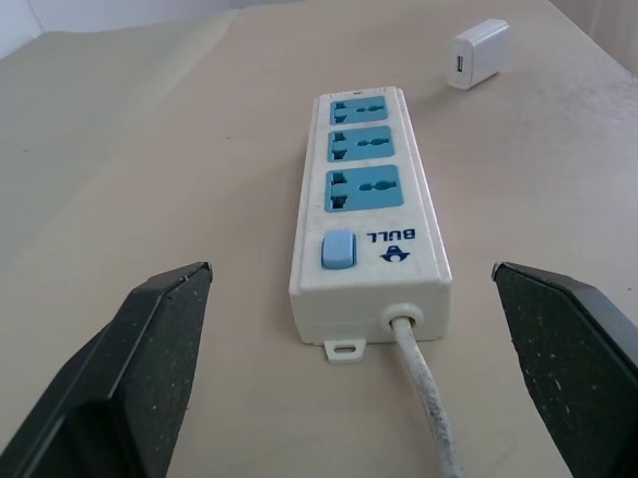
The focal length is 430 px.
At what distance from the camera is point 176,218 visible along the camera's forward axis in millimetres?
241

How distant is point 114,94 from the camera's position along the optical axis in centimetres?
42.2

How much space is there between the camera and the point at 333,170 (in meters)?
0.189

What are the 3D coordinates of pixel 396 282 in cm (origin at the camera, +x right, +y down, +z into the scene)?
(2.4, 1.3, 13.4)

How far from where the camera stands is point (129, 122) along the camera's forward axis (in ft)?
1.182

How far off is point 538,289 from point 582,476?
32 mm

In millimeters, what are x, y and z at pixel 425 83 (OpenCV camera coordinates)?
(80, -117, 326)

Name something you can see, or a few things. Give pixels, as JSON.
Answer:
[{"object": "thin cord", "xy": [425, 397]}]

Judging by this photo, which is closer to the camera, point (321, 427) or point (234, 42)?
point (321, 427)

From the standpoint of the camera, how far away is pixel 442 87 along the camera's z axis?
1.042 ft

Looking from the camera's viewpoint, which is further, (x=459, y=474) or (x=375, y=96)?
(x=375, y=96)

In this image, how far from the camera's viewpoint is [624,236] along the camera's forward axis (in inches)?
7.11

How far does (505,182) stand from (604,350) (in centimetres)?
17.1

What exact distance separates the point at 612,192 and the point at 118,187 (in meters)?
0.280

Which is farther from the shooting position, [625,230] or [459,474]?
[625,230]

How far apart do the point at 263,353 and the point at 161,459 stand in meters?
0.094

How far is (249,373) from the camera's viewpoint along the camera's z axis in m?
0.156

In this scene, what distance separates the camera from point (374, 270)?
13.9 centimetres
